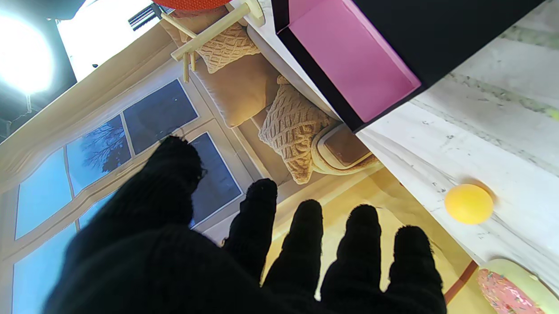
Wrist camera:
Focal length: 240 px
1. Does the spot at pixel [34, 109] or the spot at pixel [430, 227] sit farther from the camera?
I think the spot at pixel [34, 109].
2. Q: distance between the spot at pixel [540, 74] and the spot at pixel [224, 224], in centimeters? Roughly is fine.
Just about 54 cm.
3. From the camera, how far is the spot at pixel [540, 74], in centimeters? Roughly is fine.
Roughly 14 cm from the viewpoint.
4. The spot at pixel [224, 224] is how far from the camera, in centimeters? Roughly is fine.
Roughly 55 cm.
5. Depth-wise, which is further back, the spot at pixel [374, 106] or the spot at pixel [217, 288]?
I'd go with the spot at pixel [374, 106].
6. How far into the scene is the spot at pixel [61, 43], counting from the camera, in centimeters? Roughly is fine.
Approximately 300 cm.
7. Distance, the spot at pixel [61, 43] to the spot at pixel [34, 109], in centimeters? Roughly is fine.
Around 92 cm, point to point.
8. In three-dimensional space, how far apart are the spot at pixel [374, 106] and the spot at pixel [430, 227], in centimeters? Roughly is fine.
Around 37 cm, point to point.
